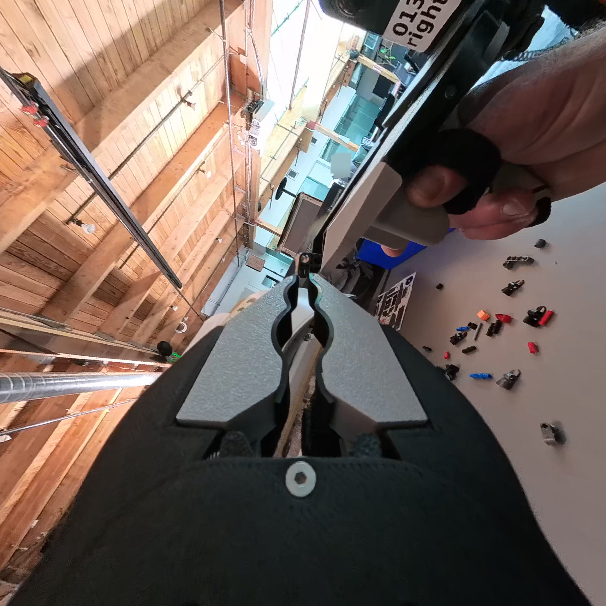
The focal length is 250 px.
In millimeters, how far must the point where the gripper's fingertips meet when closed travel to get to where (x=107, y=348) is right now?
4233

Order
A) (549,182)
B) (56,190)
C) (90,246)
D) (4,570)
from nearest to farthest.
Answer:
(549,182), (56,190), (90,246), (4,570)

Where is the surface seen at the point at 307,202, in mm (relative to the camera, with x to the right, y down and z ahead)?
(17, -406, 1023)

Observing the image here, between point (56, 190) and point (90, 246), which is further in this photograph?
point (90, 246)

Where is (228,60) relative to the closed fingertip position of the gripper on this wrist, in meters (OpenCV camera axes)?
(-1.169, -3.815, 3.863)

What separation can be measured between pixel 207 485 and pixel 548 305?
33.2cm

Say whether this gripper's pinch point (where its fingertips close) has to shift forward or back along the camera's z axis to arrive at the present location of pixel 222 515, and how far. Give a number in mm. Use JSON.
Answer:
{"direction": "back", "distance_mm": 107}

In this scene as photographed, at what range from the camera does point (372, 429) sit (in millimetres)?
62

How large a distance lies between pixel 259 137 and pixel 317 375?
5131 millimetres

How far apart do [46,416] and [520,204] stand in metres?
5.477

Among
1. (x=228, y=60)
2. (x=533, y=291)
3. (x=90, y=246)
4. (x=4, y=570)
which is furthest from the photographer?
(x=4, y=570)

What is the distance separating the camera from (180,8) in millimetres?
2816

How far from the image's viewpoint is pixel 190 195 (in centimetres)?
484.9

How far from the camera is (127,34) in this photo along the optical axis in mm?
2435

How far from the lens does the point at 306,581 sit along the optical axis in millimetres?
38

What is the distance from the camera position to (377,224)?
14.1 centimetres

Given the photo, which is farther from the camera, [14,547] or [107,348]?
[14,547]

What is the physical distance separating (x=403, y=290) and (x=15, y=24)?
307.7 centimetres

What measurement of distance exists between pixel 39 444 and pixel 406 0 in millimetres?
5594

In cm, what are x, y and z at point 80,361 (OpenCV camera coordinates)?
(-285.2, 75.2, 326.6)

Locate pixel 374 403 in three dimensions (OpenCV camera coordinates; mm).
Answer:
(19, 27, 67)

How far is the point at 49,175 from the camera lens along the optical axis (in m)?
2.205

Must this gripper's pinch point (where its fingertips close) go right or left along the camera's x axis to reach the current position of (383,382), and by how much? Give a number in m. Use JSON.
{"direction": "right", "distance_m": 0.023}

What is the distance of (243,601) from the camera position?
0.036 m

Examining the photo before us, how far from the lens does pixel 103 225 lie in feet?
10.634

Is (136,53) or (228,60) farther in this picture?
(228,60)

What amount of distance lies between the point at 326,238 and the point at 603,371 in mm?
230
